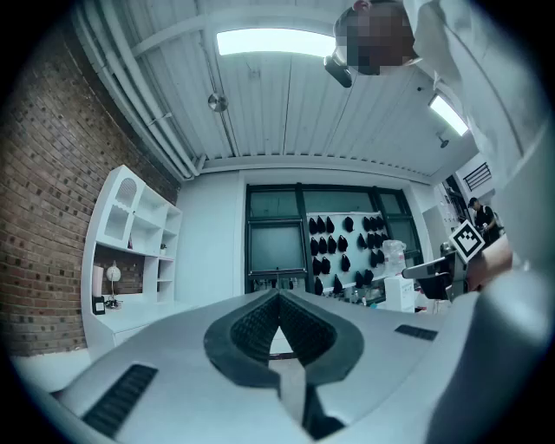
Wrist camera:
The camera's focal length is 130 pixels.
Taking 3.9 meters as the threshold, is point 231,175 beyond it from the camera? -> no
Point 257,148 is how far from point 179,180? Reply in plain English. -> I get 1.51 meters.
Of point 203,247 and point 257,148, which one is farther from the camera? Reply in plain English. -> point 257,148
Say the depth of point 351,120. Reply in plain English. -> Maybe 1.47 meters.
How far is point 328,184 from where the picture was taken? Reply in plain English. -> Estimated at 2.52 meters.
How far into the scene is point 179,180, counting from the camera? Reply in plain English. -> Roughly 1.97 meters from the viewpoint.
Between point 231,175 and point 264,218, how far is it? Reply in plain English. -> I'd say 0.93 meters.
